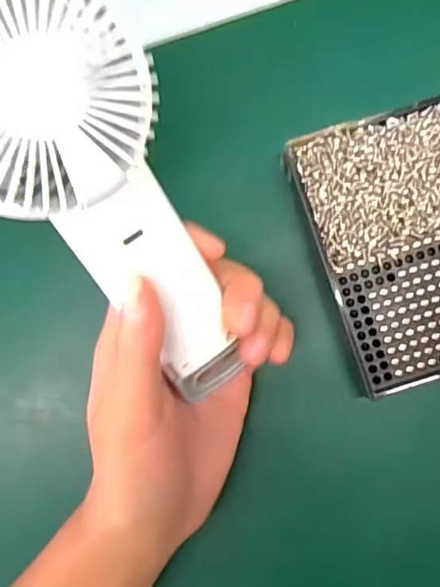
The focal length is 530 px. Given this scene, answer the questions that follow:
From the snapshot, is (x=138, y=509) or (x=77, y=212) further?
(x=138, y=509)

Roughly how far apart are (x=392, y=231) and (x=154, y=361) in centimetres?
14.5

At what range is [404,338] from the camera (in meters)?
0.272

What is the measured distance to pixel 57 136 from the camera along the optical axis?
17.3 cm

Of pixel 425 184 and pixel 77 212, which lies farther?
pixel 425 184

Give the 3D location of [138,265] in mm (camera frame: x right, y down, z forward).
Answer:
(-31, -11, 205)

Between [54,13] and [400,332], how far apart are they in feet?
0.684

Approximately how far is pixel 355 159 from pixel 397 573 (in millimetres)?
244

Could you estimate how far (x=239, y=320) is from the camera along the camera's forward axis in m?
0.226

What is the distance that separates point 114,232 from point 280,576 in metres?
0.231

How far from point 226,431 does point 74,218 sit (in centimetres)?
13.2

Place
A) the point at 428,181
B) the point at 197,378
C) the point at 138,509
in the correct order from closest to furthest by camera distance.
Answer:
the point at 138,509 < the point at 197,378 < the point at 428,181

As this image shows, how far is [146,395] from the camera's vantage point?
0.203 m

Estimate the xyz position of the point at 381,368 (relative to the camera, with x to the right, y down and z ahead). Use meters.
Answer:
(0.084, 0.039, 0.272)

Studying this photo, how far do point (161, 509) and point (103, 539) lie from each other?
28 mm

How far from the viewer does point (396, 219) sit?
0.271 meters

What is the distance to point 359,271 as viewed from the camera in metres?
0.276

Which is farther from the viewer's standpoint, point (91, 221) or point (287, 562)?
point (287, 562)

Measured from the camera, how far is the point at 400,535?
321mm

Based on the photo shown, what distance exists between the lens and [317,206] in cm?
27.3

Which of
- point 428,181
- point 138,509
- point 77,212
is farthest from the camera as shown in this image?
point 428,181

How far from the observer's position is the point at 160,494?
21.5 centimetres

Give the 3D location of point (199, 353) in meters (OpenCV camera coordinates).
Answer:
(-0.009, 0.026, 0.230)
